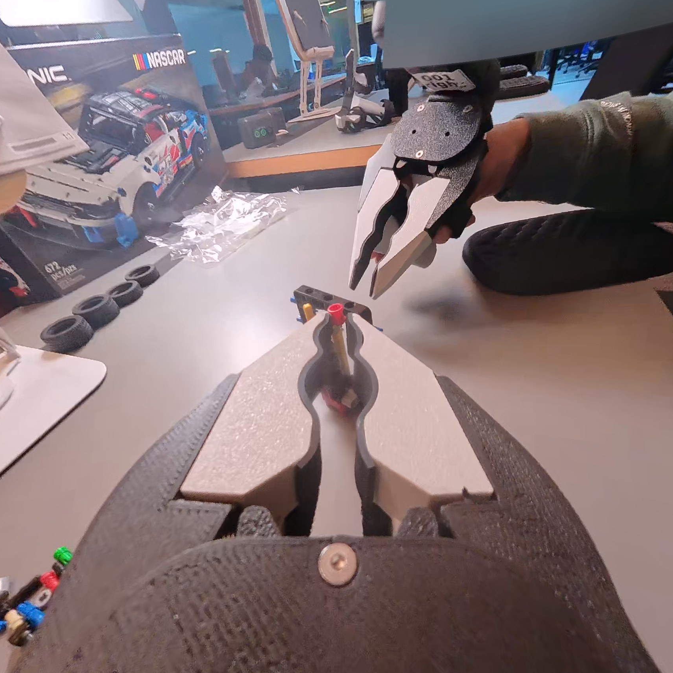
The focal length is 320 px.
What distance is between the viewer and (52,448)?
0.827 ft

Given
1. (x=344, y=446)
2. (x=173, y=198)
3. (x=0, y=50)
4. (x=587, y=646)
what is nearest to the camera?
(x=587, y=646)

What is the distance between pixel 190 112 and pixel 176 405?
0.55 meters

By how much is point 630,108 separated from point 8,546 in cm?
55.4

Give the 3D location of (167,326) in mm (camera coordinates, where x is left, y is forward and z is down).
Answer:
(191, 362, -9)

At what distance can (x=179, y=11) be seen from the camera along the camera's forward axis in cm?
399.6

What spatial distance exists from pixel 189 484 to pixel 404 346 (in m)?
0.23

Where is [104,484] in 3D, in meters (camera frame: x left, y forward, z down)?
(0.161, 0.219, 0.103)

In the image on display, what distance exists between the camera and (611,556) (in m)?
0.14

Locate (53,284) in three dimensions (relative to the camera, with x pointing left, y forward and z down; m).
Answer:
(0.402, 0.460, -0.071)

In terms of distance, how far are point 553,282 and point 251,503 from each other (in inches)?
12.50

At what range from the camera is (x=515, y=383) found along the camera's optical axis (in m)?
0.22

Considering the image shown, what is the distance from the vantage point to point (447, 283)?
33.3cm

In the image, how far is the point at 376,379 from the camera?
94 millimetres

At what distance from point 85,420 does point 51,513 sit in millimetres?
80

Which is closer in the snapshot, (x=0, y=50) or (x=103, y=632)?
(x=103, y=632)

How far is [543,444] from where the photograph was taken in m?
0.19

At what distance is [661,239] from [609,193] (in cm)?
6.9

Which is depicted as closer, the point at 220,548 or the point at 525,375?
the point at 220,548

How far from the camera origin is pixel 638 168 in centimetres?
27.4

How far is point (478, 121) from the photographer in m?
0.23

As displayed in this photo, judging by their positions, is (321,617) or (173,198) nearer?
(321,617)

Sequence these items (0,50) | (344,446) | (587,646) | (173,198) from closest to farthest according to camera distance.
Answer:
(587,646)
(344,446)
(0,50)
(173,198)
